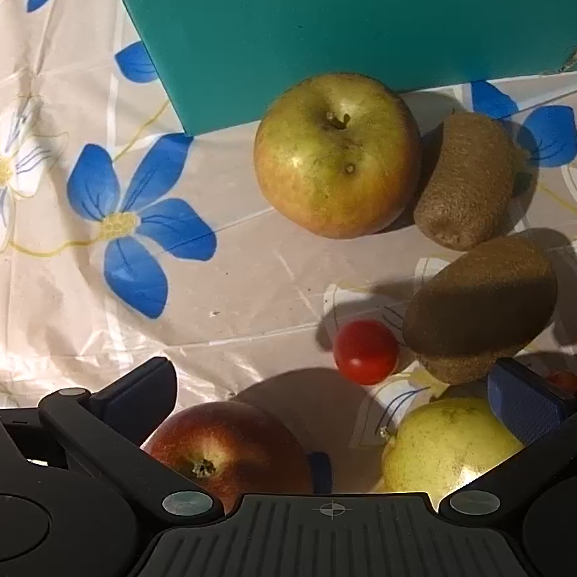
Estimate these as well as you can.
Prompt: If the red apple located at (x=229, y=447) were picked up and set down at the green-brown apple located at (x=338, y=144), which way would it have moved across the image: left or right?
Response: right

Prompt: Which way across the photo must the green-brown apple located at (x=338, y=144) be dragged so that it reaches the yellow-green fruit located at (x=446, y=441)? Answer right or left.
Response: right

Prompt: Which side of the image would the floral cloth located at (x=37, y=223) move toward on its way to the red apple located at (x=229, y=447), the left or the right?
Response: right

